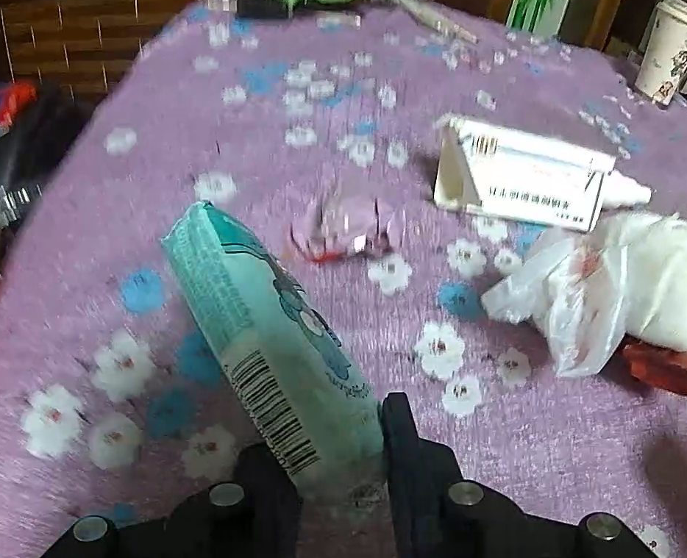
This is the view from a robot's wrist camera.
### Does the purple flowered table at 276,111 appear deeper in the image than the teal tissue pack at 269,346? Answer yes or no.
yes

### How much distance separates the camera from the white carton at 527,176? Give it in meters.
0.249 m

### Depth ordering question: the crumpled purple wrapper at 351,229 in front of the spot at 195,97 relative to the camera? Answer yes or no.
yes

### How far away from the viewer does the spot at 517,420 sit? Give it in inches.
6.6 in

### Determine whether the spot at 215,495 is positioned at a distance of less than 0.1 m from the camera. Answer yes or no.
yes

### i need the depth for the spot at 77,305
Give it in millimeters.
169 mm

